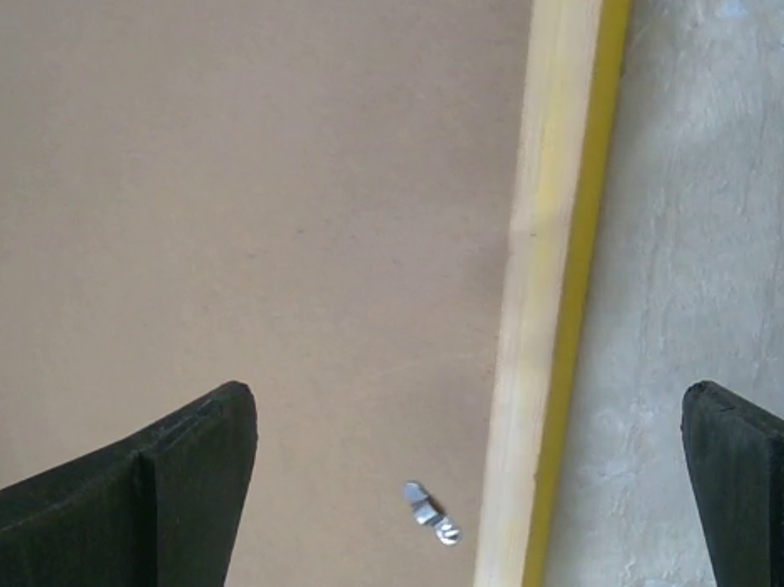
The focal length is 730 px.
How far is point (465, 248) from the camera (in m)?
0.197
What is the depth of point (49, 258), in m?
0.280
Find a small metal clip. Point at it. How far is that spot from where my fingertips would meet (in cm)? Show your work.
Where the fingertips would meet: at (468, 397), depth ~ 15.0 cm
Small metal clip: at (430, 515), depth ~ 23.5 cm
Ahead = object depth - fingertip depth = 23.5 - 15.0 = 8.5 cm
Right of the fingertips ~ -1.3 cm
Down from the fingertips ~ 4.7 cm
Straight-line distance = sqrt(ahead**2 + right**2 + down**2) = sqrt(8.5**2 + (-1.3)**2 + 4.7**2) = 9.8 cm
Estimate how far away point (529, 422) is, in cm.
20.6
